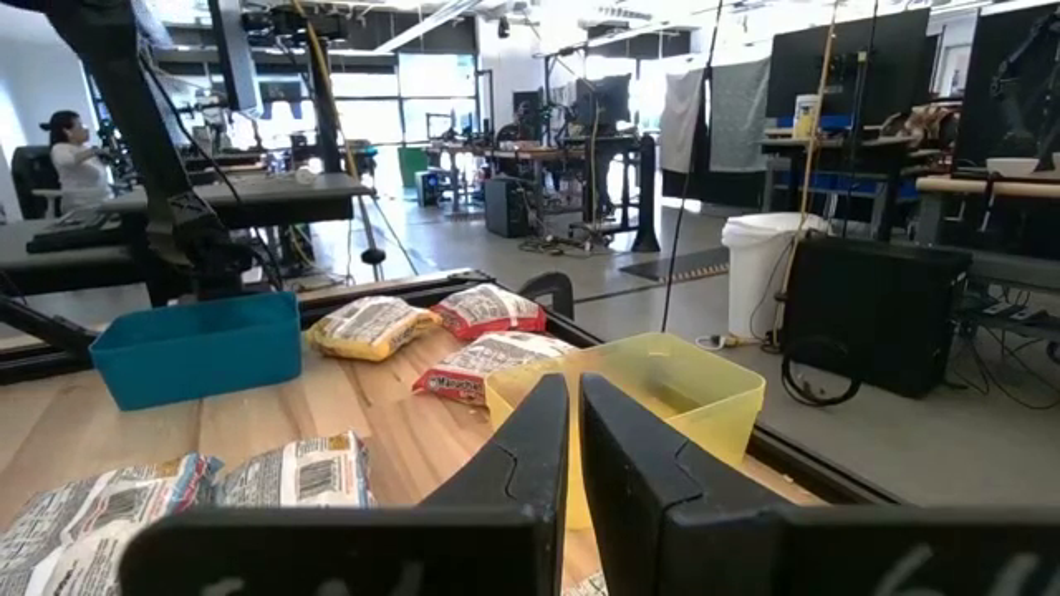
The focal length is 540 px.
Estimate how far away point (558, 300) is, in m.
0.784
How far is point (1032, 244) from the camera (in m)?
2.116
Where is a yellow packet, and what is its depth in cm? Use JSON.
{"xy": [376, 323], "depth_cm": 62.7}
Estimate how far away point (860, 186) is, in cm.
306.5
